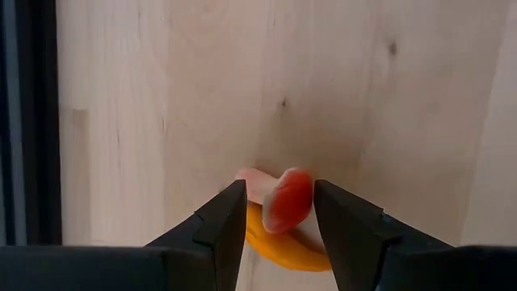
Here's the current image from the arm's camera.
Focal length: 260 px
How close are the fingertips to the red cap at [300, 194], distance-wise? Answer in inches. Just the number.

0.3

